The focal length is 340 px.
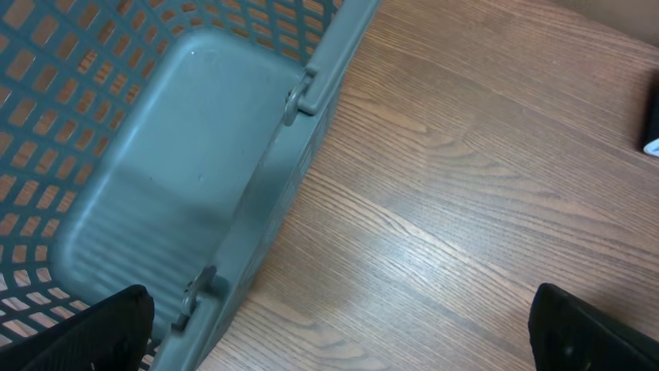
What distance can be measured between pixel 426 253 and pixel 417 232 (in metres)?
0.027

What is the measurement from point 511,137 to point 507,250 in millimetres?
146

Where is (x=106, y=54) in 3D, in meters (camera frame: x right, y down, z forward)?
(-0.240, -0.142, 0.355)

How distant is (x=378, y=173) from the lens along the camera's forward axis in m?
0.429

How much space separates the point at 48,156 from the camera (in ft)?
1.160

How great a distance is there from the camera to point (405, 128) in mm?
440

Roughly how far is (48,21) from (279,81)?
0.236m

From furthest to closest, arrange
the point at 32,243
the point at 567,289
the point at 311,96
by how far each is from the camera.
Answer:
the point at 567,289
the point at 32,243
the point at 311,96

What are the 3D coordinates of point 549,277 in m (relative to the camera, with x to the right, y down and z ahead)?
(0.265, 0.110, 0.402)

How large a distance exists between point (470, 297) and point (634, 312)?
19.3 centimetres

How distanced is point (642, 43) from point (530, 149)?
223mm

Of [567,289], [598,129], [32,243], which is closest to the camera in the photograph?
[32,243]

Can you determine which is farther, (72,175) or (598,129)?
(598,129)

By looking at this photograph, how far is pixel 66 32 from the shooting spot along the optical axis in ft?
1.002

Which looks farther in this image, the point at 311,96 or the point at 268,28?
the point at 268,28

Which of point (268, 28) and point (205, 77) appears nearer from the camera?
point (268, 28)

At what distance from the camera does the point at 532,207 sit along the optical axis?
0.418 metres

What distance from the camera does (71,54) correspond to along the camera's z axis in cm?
31.9

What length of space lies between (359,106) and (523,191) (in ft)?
0.773

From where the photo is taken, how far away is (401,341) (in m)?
0.393

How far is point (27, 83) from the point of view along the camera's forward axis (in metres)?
0.294

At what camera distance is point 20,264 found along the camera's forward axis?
353 millimetres

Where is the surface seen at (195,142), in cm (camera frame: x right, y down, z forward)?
(-17.5, -5.7, 43.2)
